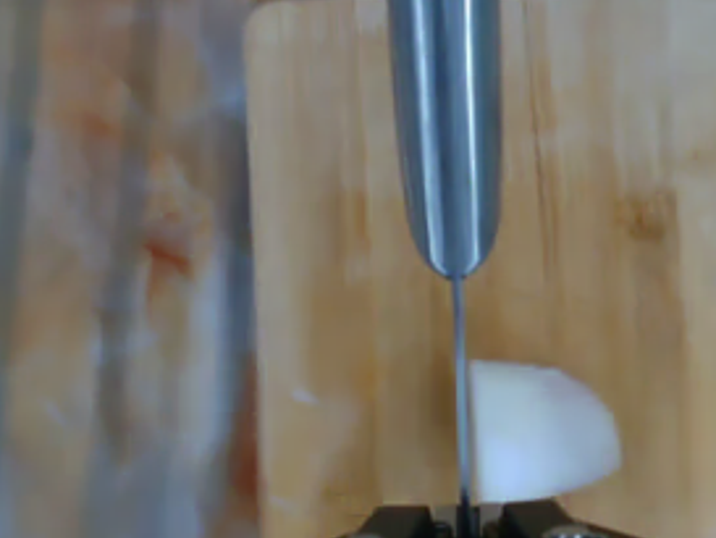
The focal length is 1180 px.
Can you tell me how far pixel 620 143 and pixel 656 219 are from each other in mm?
27

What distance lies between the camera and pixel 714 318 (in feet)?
1.211

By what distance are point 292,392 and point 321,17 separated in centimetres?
12.2

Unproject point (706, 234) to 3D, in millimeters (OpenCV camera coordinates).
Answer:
(111, -11, 369)

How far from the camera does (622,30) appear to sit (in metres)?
0.371

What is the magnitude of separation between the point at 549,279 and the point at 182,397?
13.0cm

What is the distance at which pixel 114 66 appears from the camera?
0.409m

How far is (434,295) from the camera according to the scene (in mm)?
381

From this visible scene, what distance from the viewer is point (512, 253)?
14.85 inches

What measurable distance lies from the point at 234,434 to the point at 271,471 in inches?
0.94

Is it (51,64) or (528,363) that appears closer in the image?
(528,363)

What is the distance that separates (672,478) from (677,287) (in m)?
0.061

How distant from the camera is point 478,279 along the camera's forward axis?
379mm

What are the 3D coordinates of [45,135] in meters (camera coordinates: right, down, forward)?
(-0.105, -0.046, 0.413)

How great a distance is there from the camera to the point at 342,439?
0.386 meters

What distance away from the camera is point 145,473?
0.411 meters

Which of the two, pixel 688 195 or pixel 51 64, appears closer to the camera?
pixel 688 195

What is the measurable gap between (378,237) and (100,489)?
0.128 metres

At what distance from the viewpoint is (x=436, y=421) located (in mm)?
382

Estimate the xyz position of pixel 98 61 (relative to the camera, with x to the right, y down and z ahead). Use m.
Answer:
(-0.087, -0.070, 0.409)

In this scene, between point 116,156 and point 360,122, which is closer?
point 360,122
